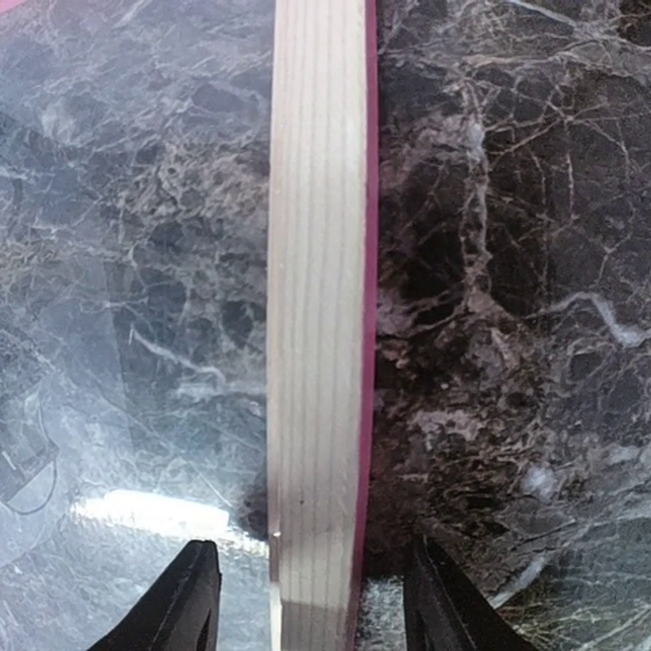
Q: How should I move — left/right, up/down — so the gripper aims at the board at (324, 98) (centimetres)?
A: 0.2 to the right / 9.1 up
Q: Measured only along the gripper's pointing direction, how far away from the fingertips is the board at (324, 98) (centimetres)? Leave out the unit.
A: 1.7
